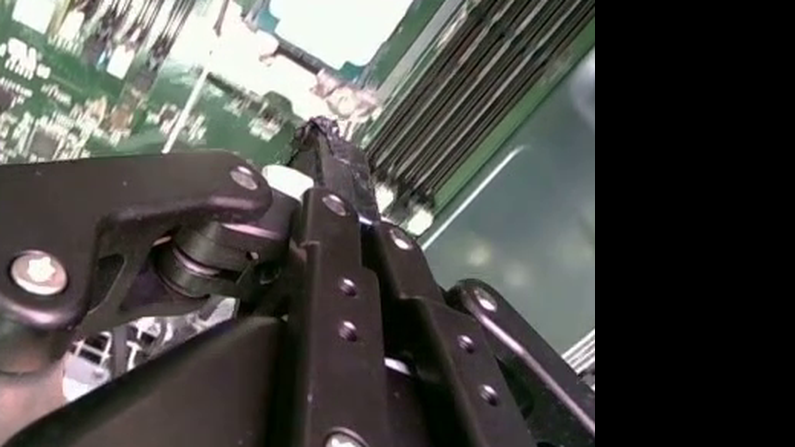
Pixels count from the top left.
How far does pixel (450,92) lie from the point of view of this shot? 0.239 m
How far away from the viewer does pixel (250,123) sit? 0.250 m
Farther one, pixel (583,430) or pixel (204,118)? pixel (204,118)
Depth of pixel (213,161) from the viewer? 0.117 m
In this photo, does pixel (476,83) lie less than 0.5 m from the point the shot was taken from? yes
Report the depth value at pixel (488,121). 0.245 m
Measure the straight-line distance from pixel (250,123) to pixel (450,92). 0.081 m
